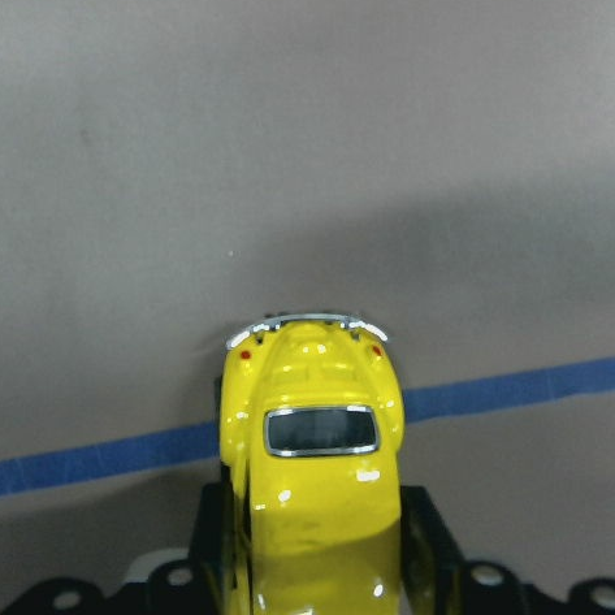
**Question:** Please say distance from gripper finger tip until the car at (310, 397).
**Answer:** 0.042 m

